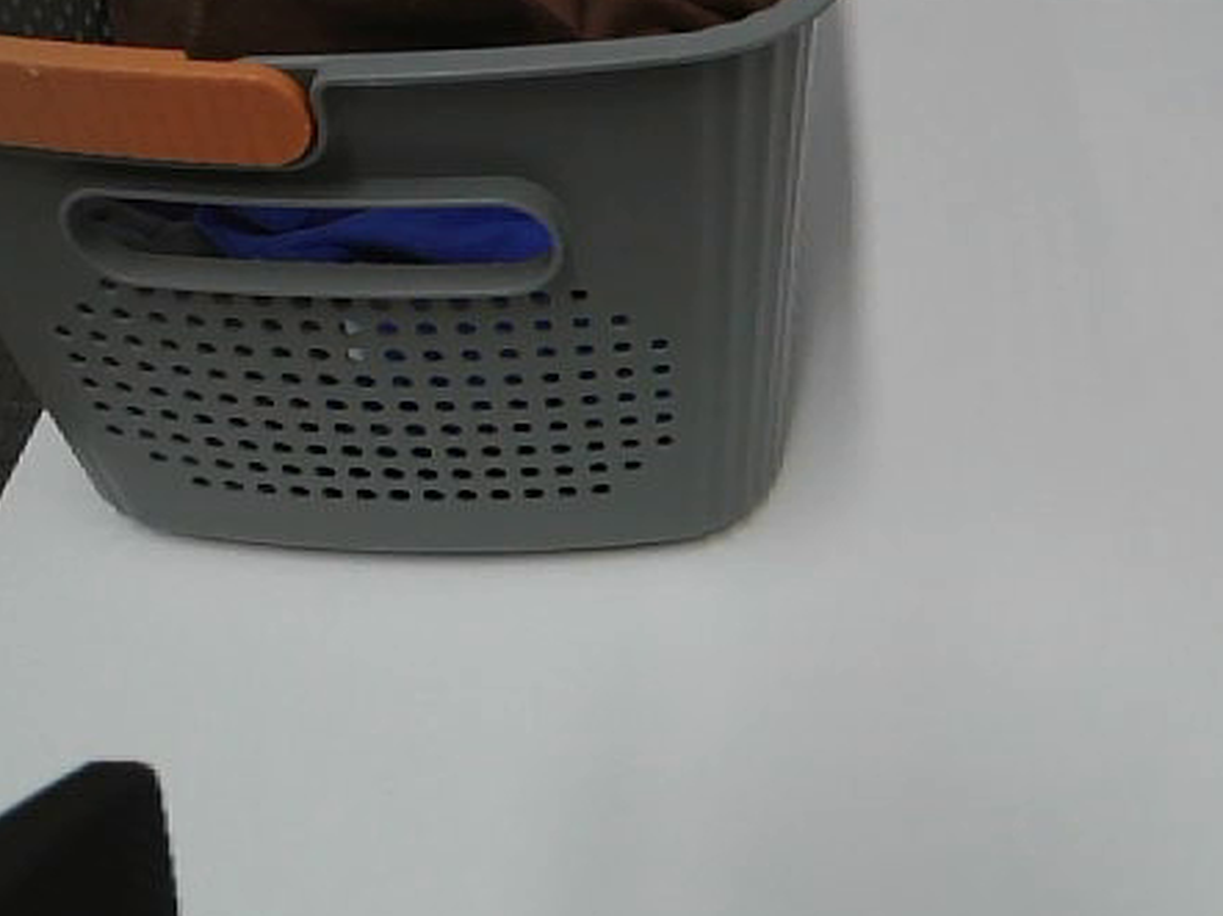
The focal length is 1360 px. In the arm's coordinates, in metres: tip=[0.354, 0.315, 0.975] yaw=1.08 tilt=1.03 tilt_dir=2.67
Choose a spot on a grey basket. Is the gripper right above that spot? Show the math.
Grey basket: at (452, 422)
Where the gripper would land: below the image
Gap right in the image: about -0.079 m
Gap up in the image: about 0.213 m
Image right, in the arm's axes = (cos(yaw), sin(yaw)) = (cos(1.08), sin(1.08)) = (0.471, 0.882)
Image up, in the arm's axes = (-sin(yaw), cos(yaw)) = (-0.882, 0.471)
Move = gap right * image right + gap up * image up = -0.079 * (0.471, 0.882) + 0.213 * (-0.882, 0.471) = (-0.225, 0.031) m
Target = tip + move = (0.354, 0.315) + (-0.225, 0.031) = (0.129, 0.346) m
Length of the move = sqrt((-0.225)^2 + 0.031^2) = 0.227 m
Lined up (within 0.02 m)? 0.227 >= 0.02, so no
